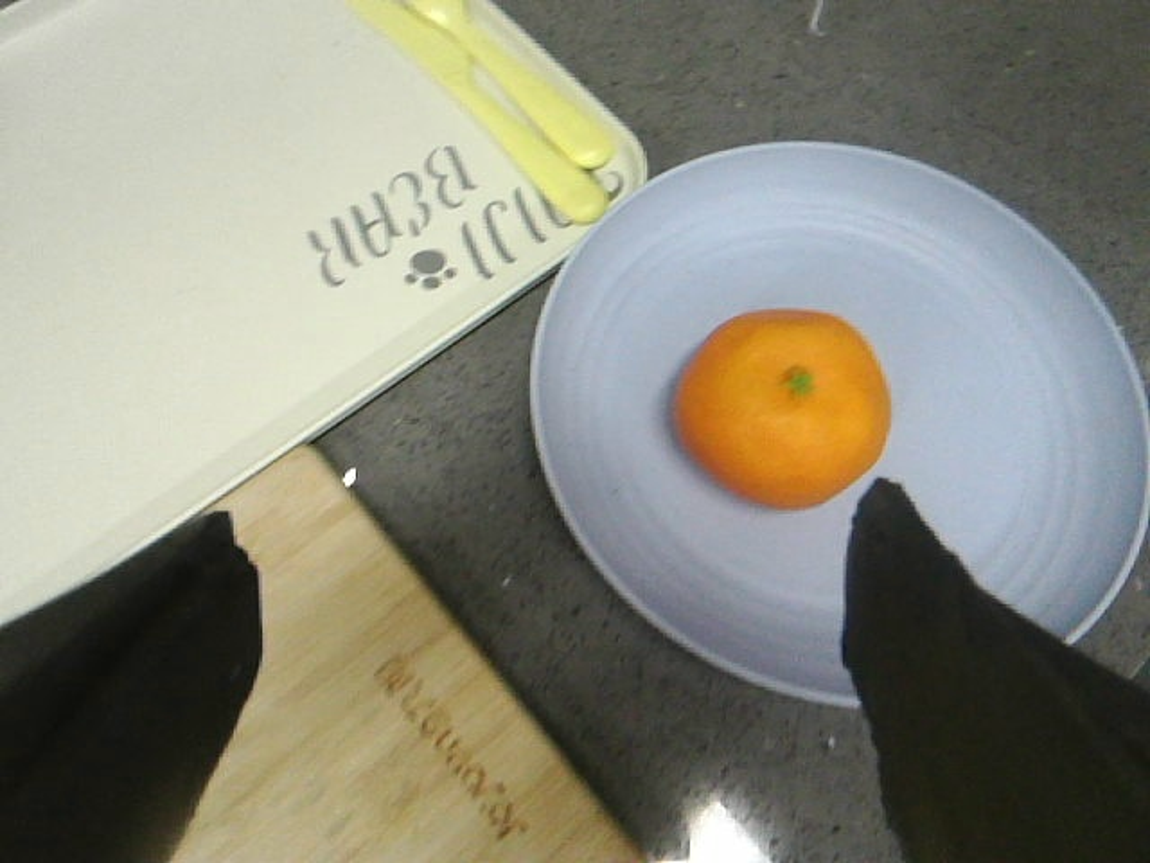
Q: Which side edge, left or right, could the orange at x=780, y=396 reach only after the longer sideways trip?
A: Left.
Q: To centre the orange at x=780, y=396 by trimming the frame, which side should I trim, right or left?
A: Left.
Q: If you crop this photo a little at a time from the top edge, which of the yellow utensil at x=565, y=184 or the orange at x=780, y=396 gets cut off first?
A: The yellow utensil.
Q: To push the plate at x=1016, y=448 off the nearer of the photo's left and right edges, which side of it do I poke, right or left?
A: Left.
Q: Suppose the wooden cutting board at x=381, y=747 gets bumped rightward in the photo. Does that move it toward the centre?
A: Yes.
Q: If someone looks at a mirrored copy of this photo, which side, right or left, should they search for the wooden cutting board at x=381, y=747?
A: Right.
